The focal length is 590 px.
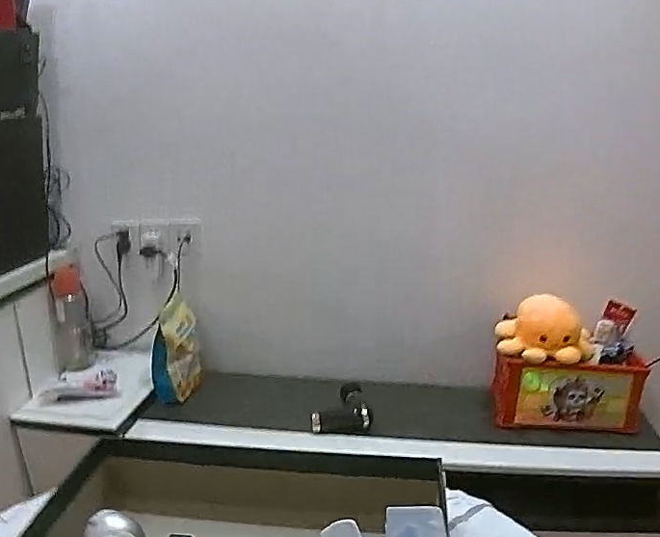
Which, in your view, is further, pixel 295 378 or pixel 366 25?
pixel 295 378

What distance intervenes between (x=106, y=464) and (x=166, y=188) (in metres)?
1.059

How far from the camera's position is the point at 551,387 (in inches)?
45.67

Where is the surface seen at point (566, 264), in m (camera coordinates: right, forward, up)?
(0.544, 1.313, 0.023)

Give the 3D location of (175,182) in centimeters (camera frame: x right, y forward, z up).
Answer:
(-37.3, 140.9, 21.7)

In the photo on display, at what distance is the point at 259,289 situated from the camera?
1.436m

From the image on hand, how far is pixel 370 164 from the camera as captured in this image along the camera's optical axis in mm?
1335

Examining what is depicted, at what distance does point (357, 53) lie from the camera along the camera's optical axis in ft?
4.213

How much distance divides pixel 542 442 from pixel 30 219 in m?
1.293

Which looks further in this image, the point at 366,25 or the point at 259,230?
the point at 259,230

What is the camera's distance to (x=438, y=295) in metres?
1.374

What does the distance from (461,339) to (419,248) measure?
0.794 feet

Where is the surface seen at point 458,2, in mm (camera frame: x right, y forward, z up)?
(265, 1225, 610)

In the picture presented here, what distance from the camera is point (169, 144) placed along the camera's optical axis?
1.391 meters

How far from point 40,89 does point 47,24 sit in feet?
0.584

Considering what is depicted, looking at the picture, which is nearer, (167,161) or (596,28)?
(596,28)

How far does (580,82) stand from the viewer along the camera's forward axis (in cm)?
121.9

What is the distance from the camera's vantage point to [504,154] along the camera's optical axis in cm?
128.4

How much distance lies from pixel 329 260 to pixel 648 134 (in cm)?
80.8

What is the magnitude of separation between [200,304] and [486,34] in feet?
3.045

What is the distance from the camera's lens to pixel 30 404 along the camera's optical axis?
1.229 m
